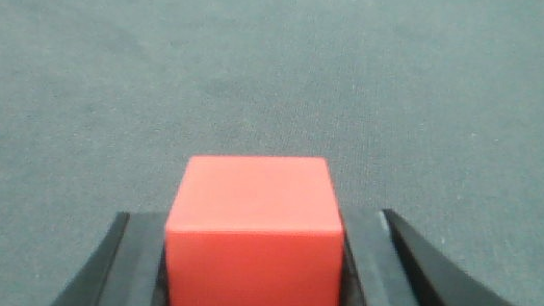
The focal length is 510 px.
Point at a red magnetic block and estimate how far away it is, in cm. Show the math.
Pixel: (254, 229)
Opposite edges: (166, 261), (341, 264)
Size in the image = √((341 - 166)² + (264 - 261)²) = 175 px
Actual size ≈ 3.3 cm
Distance = focal length × actual size / size in the image = 510 × 3.3 / 175 = 9.6 cm
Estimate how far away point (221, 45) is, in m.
0.572
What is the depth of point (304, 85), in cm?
51.5
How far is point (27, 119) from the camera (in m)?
0.453
